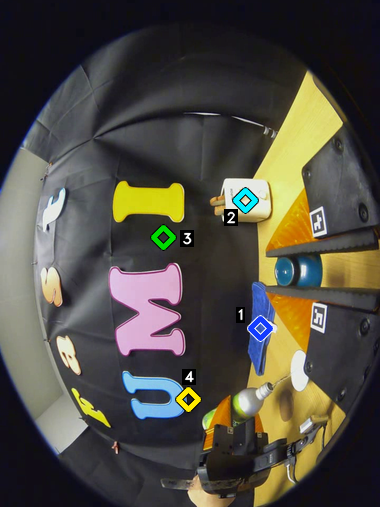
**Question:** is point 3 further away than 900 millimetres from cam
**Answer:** no

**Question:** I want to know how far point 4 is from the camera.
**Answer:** 573 millimetres

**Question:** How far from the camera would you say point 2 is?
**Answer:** 441 millimetres

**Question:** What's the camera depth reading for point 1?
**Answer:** 539 millimetres

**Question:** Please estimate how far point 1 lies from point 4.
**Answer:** 512 millimetres

